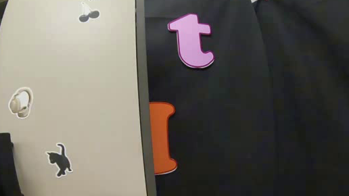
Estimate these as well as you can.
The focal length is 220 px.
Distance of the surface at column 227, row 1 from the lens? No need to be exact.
98 cm.
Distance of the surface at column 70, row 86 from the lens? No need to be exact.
31 cm.
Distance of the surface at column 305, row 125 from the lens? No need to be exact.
79 cm.
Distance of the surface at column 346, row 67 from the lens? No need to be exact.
62 cm.
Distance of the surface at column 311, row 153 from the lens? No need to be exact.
75 cm.
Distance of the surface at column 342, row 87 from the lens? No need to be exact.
65 cm.
